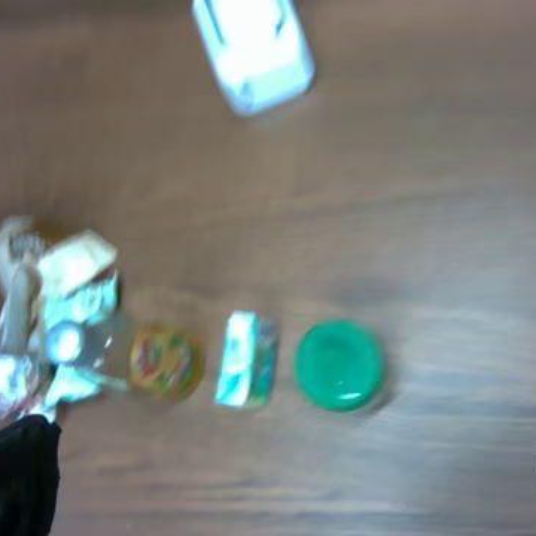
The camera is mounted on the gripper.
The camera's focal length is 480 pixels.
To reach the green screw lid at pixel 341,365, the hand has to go right.
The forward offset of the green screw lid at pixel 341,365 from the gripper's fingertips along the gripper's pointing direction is 215 millimeters.
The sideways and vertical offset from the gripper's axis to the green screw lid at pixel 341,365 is 19 millimeters right and 139 millimeters down.
